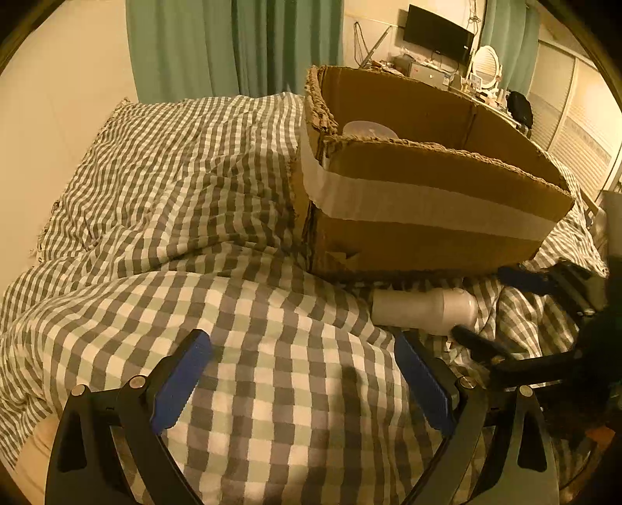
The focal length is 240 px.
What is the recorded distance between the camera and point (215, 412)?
8.1 cm

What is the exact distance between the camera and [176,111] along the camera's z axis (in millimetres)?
423

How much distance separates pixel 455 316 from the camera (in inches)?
6.08

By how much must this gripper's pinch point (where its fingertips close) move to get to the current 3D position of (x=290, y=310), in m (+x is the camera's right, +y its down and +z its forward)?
(-0.007, -0.008, 0.010)

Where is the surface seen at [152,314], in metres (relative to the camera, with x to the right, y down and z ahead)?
(-0.084, 0.027, 0.113)

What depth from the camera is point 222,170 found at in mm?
305

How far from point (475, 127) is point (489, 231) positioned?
0.818 ft

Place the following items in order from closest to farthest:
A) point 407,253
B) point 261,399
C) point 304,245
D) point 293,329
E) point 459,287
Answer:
point 261,399 → point 293,329 → point 407,253 → point 304,245 → point 459,287

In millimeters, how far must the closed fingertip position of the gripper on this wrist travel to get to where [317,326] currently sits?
17

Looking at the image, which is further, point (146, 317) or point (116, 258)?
point (116, 258)

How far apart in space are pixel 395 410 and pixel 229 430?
10.3 centimetres

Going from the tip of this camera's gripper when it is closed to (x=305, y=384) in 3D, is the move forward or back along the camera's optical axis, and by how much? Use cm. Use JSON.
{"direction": "back", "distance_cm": 2.1}

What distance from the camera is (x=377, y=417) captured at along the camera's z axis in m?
0.111

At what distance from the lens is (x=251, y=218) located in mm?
228

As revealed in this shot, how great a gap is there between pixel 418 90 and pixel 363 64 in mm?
2078

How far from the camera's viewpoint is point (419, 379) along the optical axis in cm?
7.9

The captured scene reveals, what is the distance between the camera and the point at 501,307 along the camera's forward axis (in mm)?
198

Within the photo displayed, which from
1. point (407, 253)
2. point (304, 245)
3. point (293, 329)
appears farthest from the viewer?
point (304, 245)

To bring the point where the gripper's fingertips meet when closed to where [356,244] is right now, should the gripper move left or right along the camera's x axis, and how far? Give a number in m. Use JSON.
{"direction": "right", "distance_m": 0.035}

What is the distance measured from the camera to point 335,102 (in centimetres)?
25.9

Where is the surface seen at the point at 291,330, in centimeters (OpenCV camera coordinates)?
(-0.6, 3.6, 13.1)

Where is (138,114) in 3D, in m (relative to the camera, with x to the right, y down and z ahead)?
(-0.408, -0.377, 0.401)

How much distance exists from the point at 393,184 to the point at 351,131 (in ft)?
0.495

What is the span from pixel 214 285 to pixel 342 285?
0.110m

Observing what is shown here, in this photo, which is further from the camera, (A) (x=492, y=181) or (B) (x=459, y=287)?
(B) (x=459, y=287)

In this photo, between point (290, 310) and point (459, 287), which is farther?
point (459, 287)

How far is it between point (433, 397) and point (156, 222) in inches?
9.42
